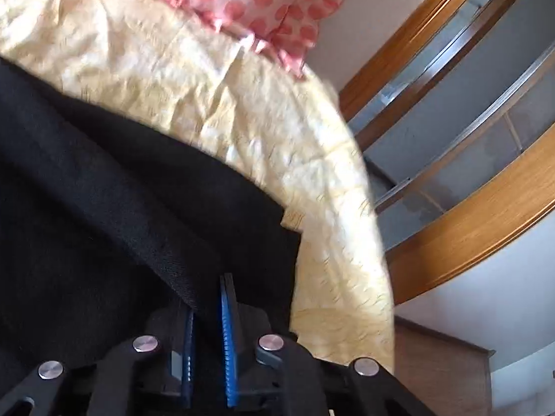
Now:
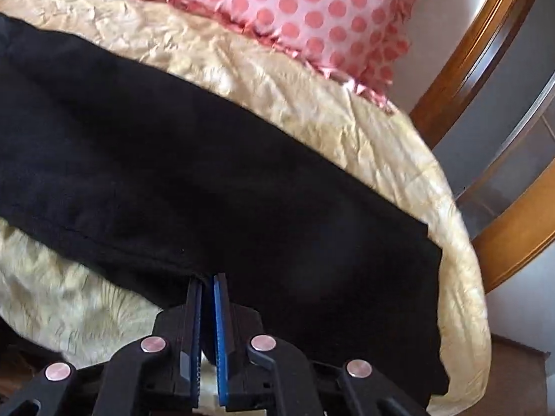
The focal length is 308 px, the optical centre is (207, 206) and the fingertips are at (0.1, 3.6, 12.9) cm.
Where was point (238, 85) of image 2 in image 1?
[43, 34]
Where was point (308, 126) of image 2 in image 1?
[124, 82]
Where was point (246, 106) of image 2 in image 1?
[28, 61]
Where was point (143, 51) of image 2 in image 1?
out of view
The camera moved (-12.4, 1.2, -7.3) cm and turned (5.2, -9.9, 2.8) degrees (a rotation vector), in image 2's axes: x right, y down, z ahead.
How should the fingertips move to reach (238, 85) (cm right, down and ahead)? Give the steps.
Match in image 1: (43, 34)
Lens distortion: too large to triangulate
Estimated depth ≈ 28.2 cm
Right of the camera ≈ 2.9 cm
Down from the camera ≈ -11.7 cm
Offset = (right, down, depth) − fingertips = (2.9, -11.7, 28.2) − (0.1, 3.6, 12.9) = (2.8, -15.3, 15.3) cm
Would the fingertips close on that exact spot? no
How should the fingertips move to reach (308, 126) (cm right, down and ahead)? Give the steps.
Match in image 1: (124, 82)
Lens distortion: too large to triangulate
Estimated depth ≈ 28.3 cm
Right of the camera ≈ 9.8 cm
Down from the camera ≈ -7.8 cm
Offset = (right, down, depth) − fingertips = (9.8, -7.8, 28.3) − (0.1, 3.6, 12.9) = (9.7, -11.4, 15.4) cm
Would the fingertips close on that exact spot? no
